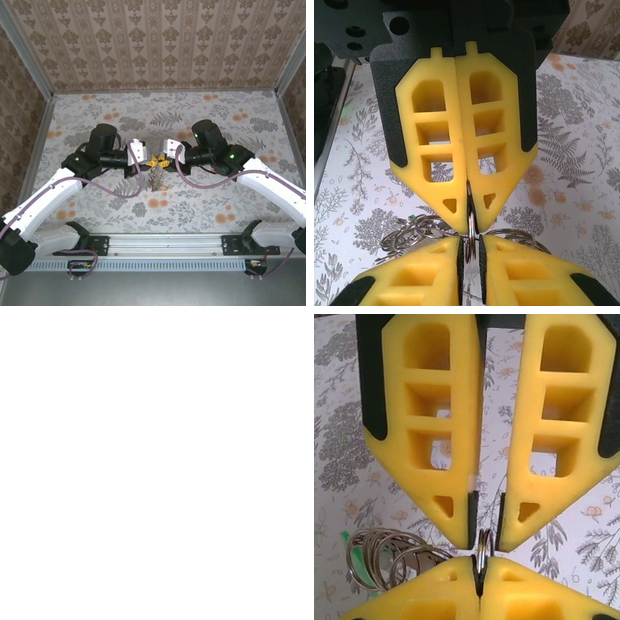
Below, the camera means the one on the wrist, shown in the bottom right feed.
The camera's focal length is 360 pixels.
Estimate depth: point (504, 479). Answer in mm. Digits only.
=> 400
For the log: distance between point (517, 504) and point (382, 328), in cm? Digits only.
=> 5.1
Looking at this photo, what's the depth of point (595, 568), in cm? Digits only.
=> 32.7
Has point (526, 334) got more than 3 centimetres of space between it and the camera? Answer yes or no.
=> Yes
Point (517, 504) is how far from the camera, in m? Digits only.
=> 0.087
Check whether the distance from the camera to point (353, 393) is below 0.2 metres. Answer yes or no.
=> No
